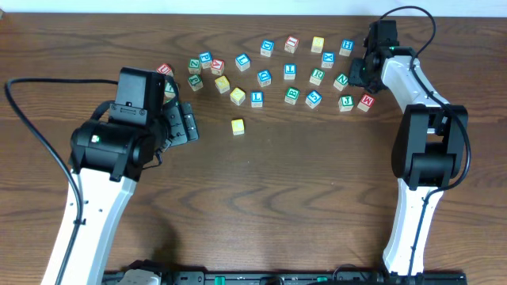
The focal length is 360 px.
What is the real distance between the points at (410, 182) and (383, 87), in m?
0.389
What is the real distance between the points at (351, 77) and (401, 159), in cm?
37.1
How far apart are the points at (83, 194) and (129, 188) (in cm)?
5.1
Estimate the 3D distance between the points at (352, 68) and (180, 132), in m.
0.516
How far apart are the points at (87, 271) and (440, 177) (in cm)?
53.2
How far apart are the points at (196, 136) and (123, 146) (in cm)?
21.1
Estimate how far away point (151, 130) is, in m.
0.503
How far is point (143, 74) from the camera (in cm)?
46.2
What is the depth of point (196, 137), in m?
0.621
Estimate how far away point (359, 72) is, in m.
0.912
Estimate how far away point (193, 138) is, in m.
0.621
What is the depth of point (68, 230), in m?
0.394
